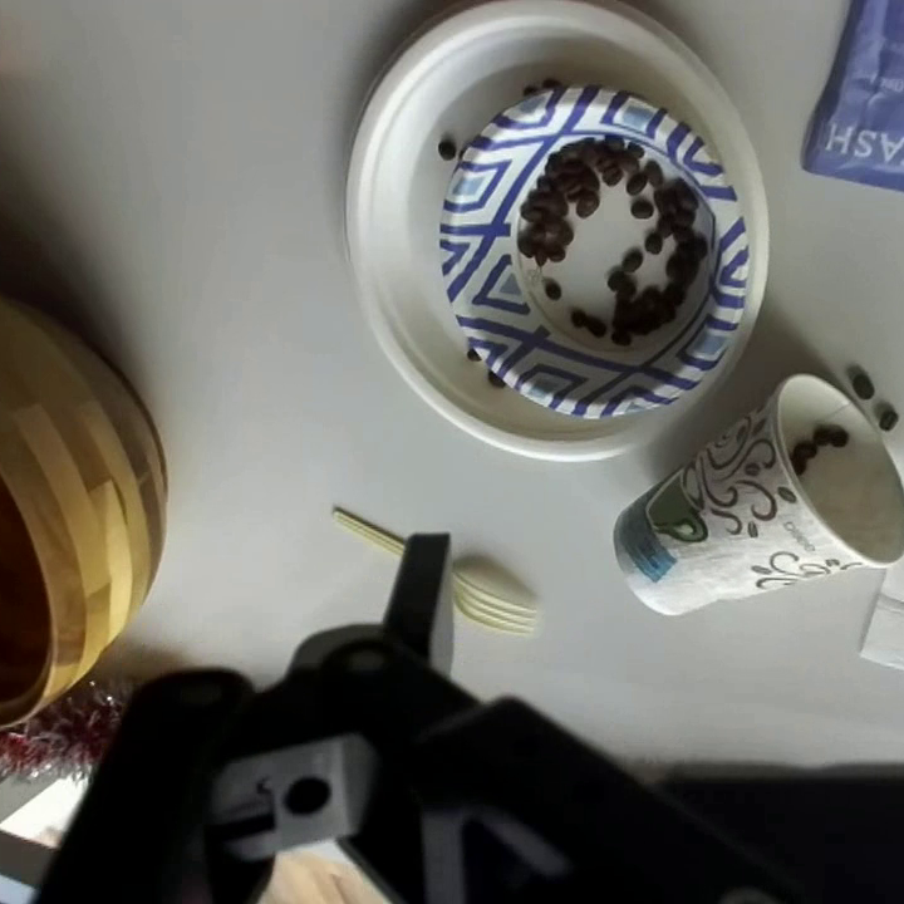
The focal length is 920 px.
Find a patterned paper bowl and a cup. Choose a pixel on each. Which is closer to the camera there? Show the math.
Patterned paper bowl: at (593, 378), depth ≈ 45.5 cm
Cup: at (771, 516), depth ≈ 37.7 cm
Depths: 37.7 < 45.5
Answer: cup
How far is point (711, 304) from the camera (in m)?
0.410
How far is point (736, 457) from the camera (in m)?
0.392
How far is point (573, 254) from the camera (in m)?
0.458
